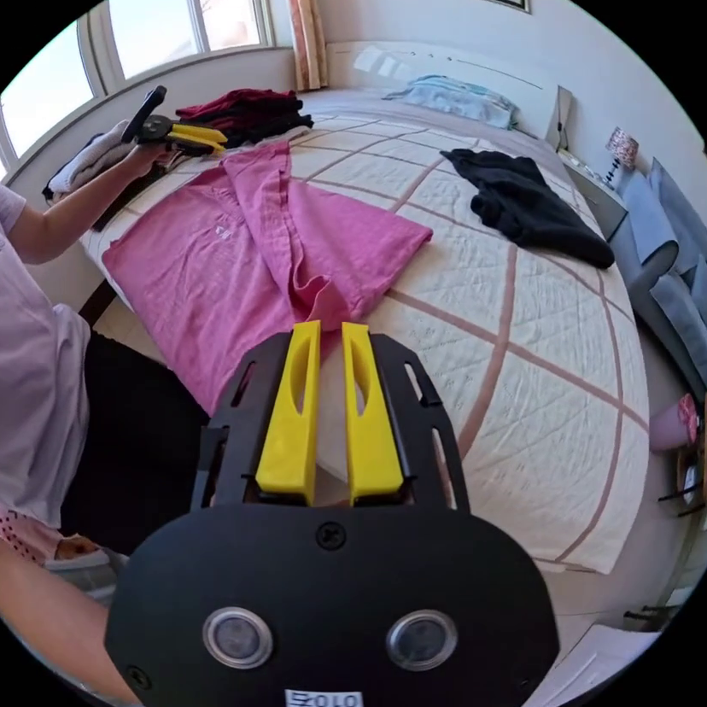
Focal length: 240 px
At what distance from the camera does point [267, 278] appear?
Maybe 25.1 cm.
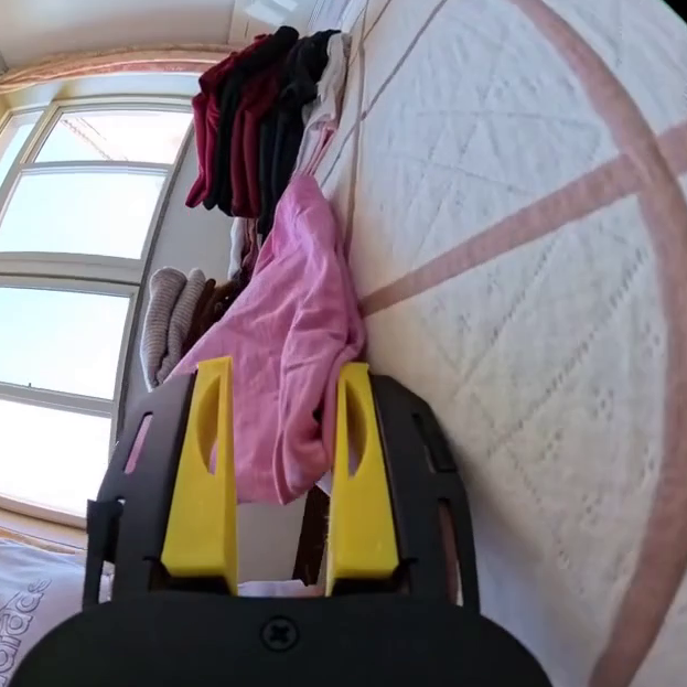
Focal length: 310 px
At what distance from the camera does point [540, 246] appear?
Maybe 7.6 cm.
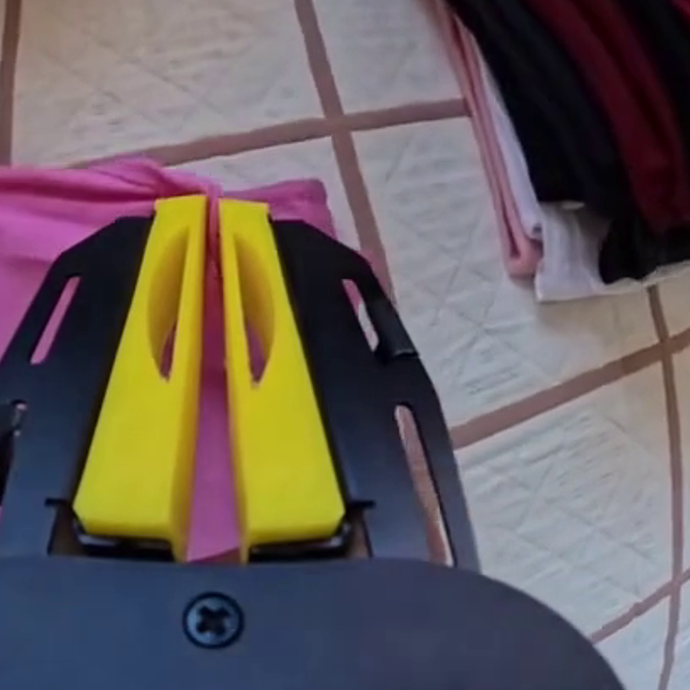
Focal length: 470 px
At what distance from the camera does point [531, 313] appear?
Maybe 28.1 cm.
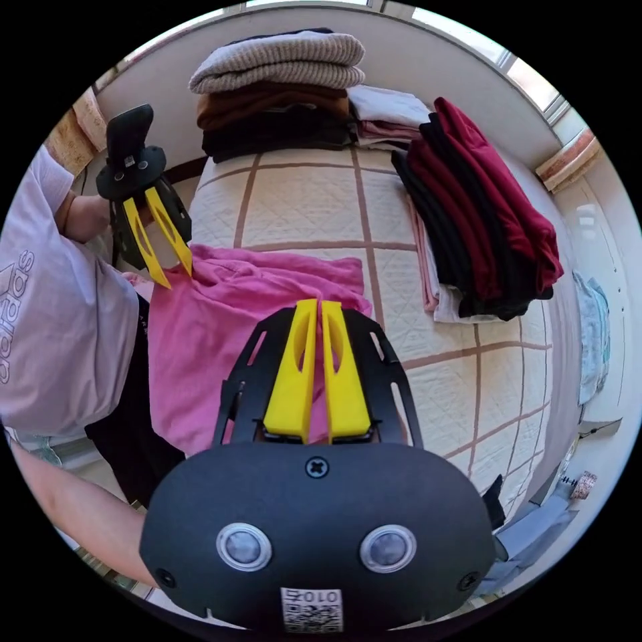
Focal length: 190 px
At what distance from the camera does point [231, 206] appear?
Maybe 25.7 cm.
